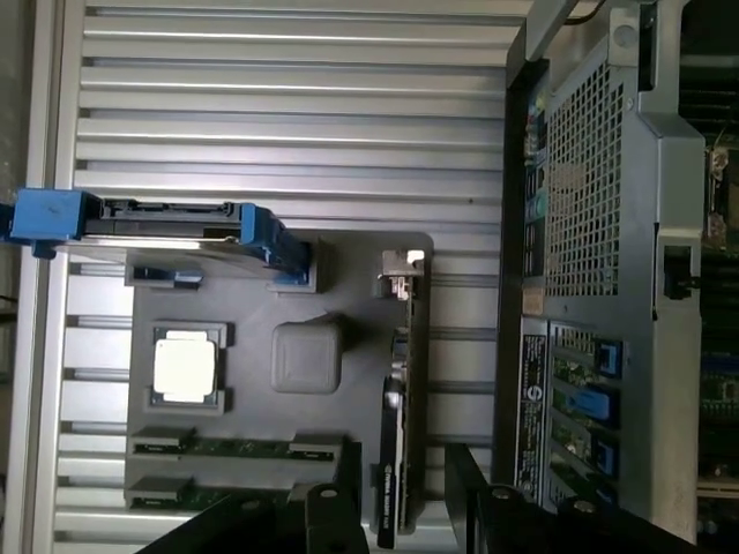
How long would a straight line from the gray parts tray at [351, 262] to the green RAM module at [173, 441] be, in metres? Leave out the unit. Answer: 0.171
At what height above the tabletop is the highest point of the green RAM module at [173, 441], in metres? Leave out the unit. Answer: 0.030
